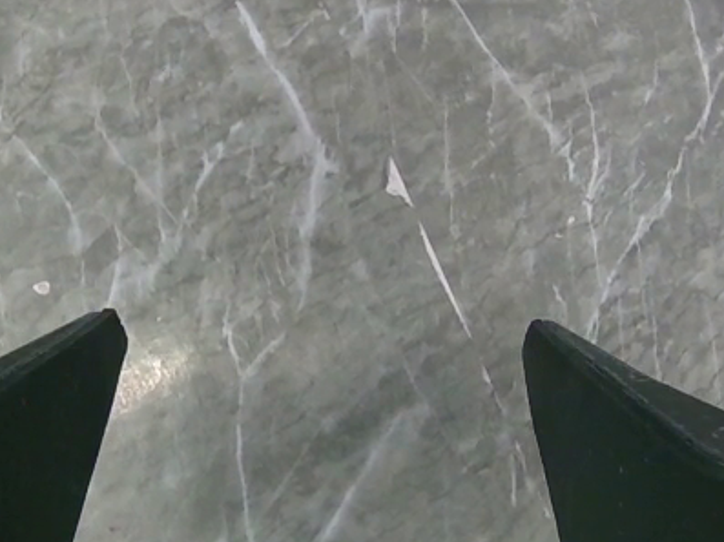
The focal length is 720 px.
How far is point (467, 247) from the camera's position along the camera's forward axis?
367mm

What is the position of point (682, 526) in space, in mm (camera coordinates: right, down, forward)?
(37, 29, 84)

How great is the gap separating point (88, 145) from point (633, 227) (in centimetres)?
28.5

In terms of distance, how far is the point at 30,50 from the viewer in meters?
0.34

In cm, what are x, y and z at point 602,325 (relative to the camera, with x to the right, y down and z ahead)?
(12.5, 2.8, 37.3)

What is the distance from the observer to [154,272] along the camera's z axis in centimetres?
33.5

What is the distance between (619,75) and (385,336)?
0.660 ft

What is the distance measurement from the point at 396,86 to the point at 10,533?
31.1 cm

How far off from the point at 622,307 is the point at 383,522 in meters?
0.17

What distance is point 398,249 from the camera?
0.36 m

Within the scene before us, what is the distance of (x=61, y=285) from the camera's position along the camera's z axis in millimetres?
326

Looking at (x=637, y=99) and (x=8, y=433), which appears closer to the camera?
(x=8, y=433)

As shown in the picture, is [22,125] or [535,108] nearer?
[22,125]

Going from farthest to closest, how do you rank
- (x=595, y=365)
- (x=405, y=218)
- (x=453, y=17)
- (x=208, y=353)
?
(x=453, y=17) > (x=405, y=218) > (x=208, y=353) > (x=595, y=365)

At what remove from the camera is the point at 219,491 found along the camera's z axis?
325 millimetres

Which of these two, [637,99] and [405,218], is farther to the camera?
[637,99]

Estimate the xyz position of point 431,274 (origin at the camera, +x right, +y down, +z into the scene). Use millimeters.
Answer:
(35, 2, 360)

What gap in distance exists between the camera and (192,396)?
0.33 m

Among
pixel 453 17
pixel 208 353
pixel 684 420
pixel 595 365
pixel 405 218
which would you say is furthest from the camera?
pixel 453 17

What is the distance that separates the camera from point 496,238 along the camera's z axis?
0.37 m

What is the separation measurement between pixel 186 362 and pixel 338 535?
0.11 meters

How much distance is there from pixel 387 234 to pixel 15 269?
0.579 feet

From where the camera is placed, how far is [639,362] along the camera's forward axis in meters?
0.37
